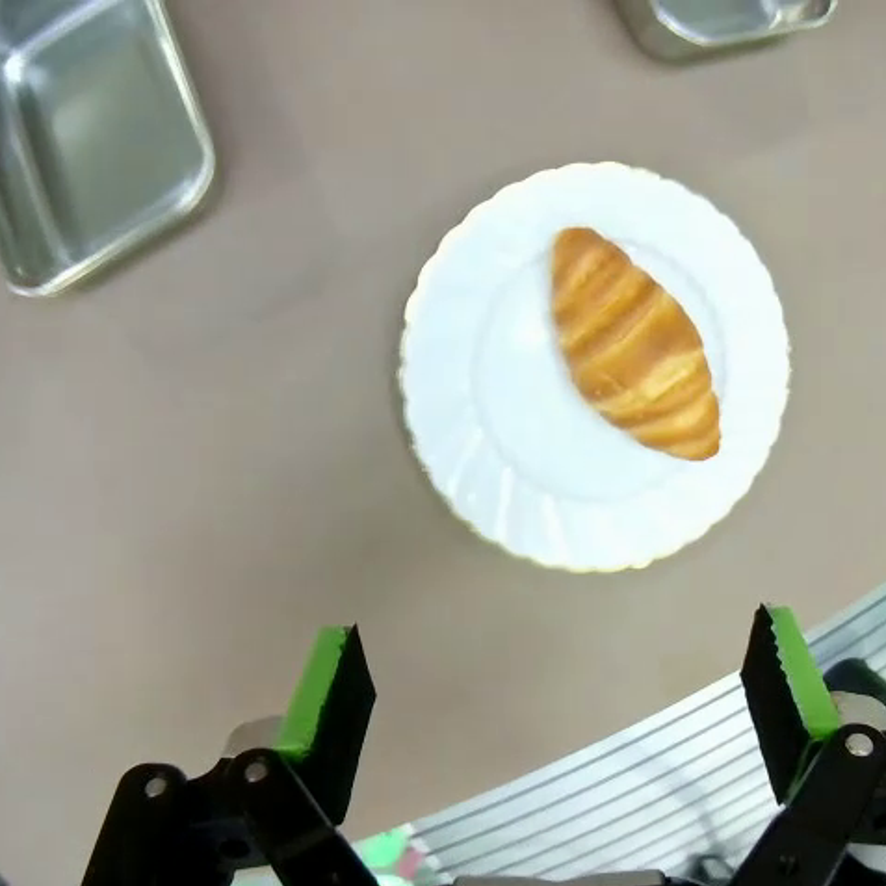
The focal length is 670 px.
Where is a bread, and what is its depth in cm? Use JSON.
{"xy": [634, 344], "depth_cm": 32.7}
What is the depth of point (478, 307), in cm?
34.3
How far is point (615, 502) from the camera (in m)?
0.380
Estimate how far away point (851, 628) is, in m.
0.618
